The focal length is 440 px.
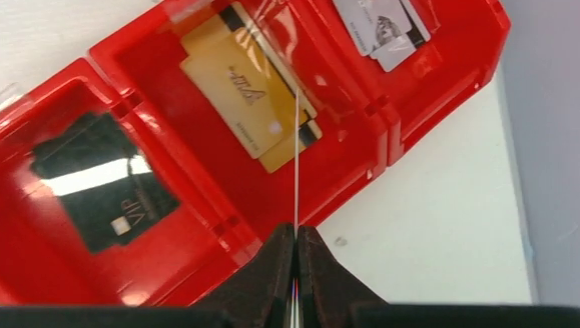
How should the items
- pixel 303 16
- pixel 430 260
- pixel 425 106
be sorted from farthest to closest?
pixel 430 260, pixel 425 106, pixel 303 16

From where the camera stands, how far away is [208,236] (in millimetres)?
335

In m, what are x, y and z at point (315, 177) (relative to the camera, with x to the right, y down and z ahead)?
(0.020, 0.011, 0.345)

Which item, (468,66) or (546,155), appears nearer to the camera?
(468,66)

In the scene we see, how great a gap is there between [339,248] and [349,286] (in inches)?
11.32

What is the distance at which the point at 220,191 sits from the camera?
25.8 cm

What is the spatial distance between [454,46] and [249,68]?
0.550ft

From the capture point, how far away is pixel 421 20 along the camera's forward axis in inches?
14.50

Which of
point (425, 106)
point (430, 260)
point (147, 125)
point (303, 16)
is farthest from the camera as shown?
point (430, 260)

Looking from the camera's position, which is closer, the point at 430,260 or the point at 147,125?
the point at 147,125

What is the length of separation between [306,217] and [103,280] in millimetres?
155

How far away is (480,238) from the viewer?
406 millimetres

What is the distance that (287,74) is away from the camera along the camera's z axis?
34.0 centimetres

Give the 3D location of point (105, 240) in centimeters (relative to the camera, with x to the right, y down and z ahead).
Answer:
(-13.3, 5.5, 31.5)

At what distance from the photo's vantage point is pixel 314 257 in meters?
0.10

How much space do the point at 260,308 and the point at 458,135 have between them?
0.36 meters

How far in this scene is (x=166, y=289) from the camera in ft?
1.08

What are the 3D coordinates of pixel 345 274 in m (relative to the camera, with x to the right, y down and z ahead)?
(0.012, 0.024, 0.094)

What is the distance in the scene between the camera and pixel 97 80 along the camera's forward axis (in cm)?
24.2

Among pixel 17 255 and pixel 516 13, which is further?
pixel 516 13

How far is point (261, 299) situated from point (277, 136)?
26.4cm

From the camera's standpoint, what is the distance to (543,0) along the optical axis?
0.37 meters

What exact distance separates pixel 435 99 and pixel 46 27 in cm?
28.5
